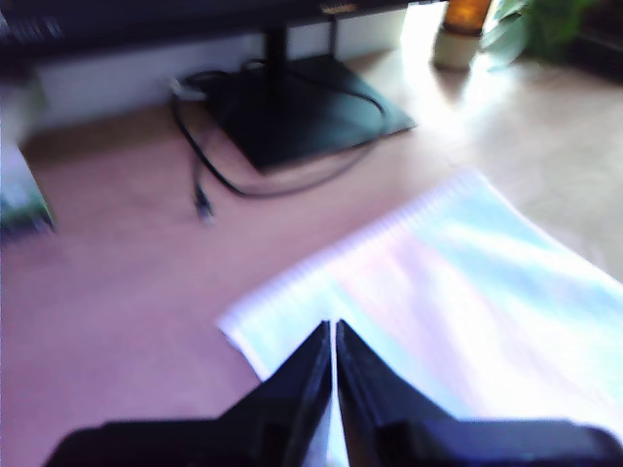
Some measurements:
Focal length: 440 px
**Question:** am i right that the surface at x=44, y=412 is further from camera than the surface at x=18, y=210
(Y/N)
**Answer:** N

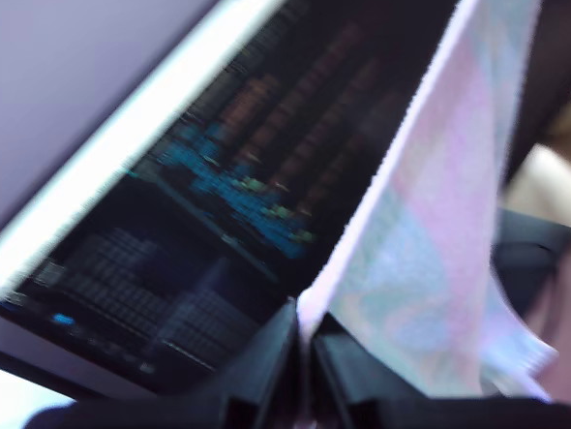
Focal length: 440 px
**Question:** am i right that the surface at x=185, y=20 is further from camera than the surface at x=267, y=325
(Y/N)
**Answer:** Y

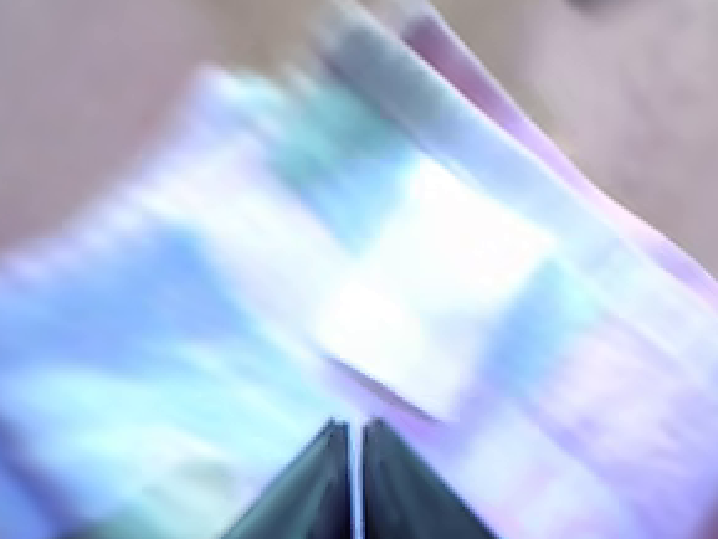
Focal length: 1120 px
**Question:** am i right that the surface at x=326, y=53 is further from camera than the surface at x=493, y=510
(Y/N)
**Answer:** Y

